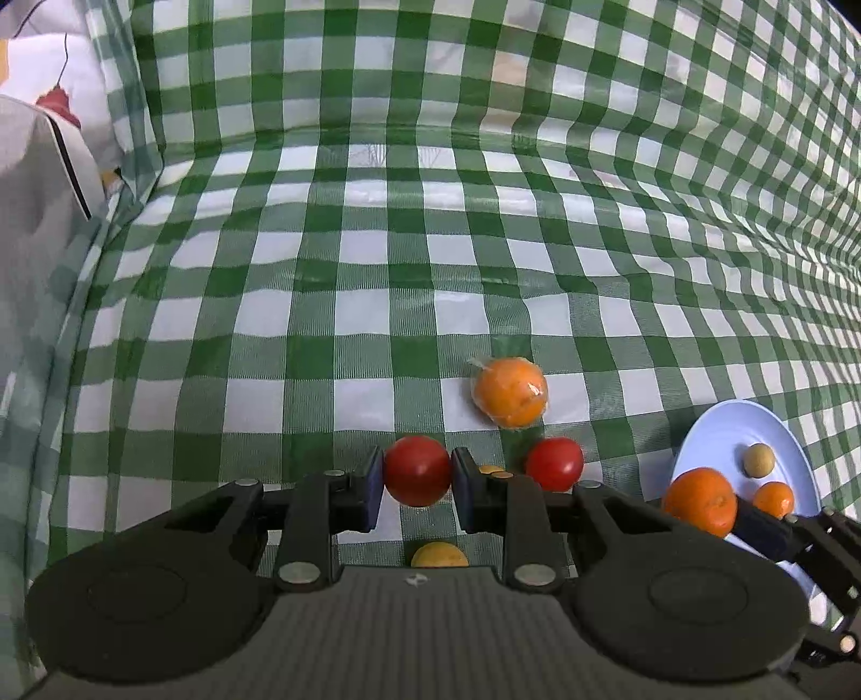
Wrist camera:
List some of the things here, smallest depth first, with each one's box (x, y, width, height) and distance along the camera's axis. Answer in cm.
1. orange fruit: [661, 467, 76, 71]; 13.3 cm
2. yellow fruit: [411, 542, 58, 26]; 16.8 cm
3. orange fruit: [473, 357, 75, 72]; 20.1 cm
4. light blue plate: [672, 400, 149, 198]; 22.4 cm

